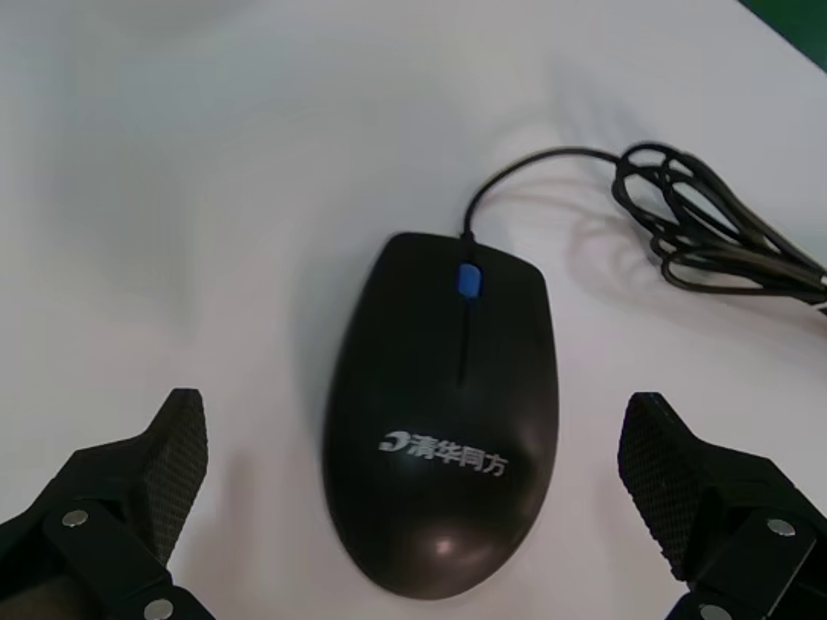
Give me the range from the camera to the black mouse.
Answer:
17.7 cm.
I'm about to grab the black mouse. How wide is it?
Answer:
6.3 cm.
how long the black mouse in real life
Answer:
10.7 cm.
